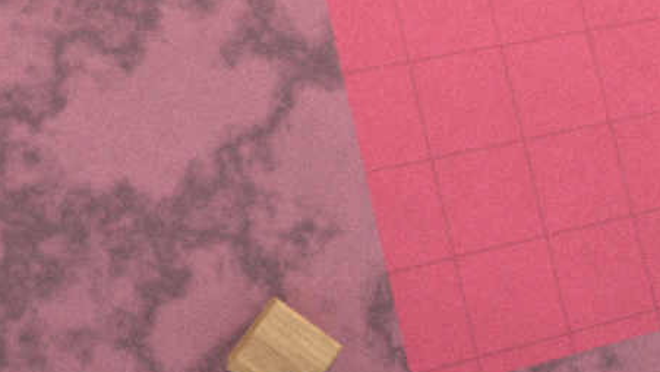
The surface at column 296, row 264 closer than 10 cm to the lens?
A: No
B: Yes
A
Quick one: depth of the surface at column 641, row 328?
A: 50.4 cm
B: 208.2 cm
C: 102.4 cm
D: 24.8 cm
D
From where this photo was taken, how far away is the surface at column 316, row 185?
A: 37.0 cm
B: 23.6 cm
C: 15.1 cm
B
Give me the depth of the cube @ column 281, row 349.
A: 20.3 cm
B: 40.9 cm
A
